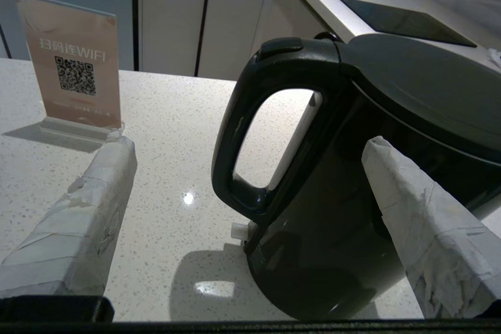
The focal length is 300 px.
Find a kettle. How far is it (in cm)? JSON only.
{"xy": [401, 91], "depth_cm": 15.4}
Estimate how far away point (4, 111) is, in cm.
39.3
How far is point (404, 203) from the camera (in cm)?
9.3
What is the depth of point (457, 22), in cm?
117.2
